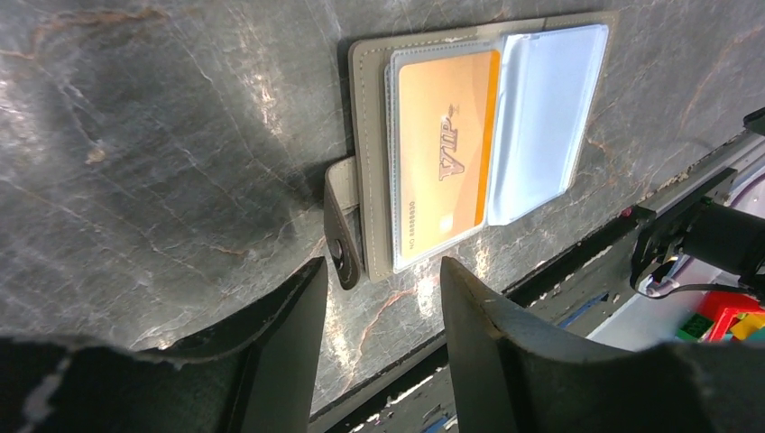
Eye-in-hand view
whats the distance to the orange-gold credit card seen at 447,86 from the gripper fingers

7.5 cm in a straight line.

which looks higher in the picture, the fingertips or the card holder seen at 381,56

In the picture, the card holder seen at 381,56 appears higher than the fingertips.

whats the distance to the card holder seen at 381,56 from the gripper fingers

7.6 cm in a straight line.

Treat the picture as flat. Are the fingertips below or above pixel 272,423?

The fingertips appear above pixel 272,423 in the picture.

